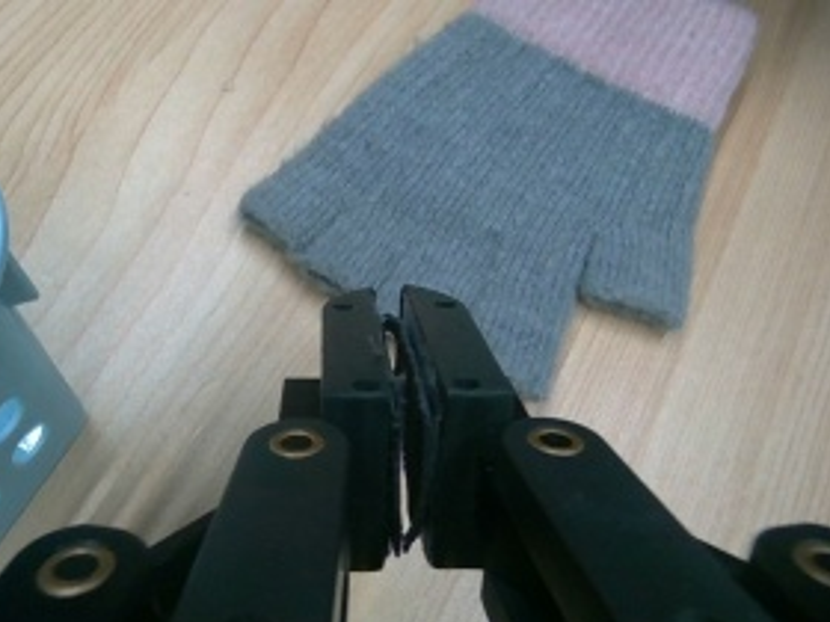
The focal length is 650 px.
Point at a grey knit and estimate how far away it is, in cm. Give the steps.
Pixel: (493, 185)
Edges: (344, 113), (685, 298)
Size in the image = √((685 − 344)² + (298 − 113)²) = 388 px
True size ≈ 10.8 cm
Distance from the camera = focal length × true size / size in the image = 650 × 10.8 / 388 = 18.1 cm
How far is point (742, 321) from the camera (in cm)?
17.7
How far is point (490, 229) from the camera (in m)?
0.174
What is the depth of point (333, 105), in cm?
19.6
